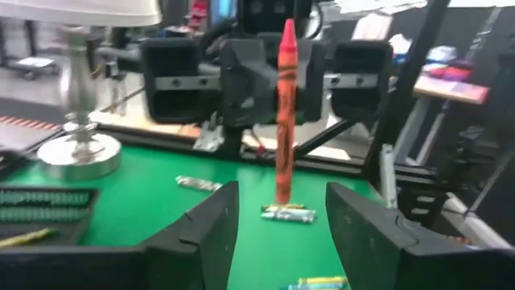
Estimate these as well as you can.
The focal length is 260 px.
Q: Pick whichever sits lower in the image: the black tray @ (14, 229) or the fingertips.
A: the black tray @ (14, 229)
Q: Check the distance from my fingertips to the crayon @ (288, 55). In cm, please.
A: 6.2
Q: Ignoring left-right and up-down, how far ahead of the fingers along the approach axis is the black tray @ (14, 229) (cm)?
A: 18.4
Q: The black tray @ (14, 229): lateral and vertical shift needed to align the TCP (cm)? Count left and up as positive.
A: [33.2, -16.2]
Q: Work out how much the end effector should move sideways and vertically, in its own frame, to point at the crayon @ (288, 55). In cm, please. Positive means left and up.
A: [-0.3, 5.4]
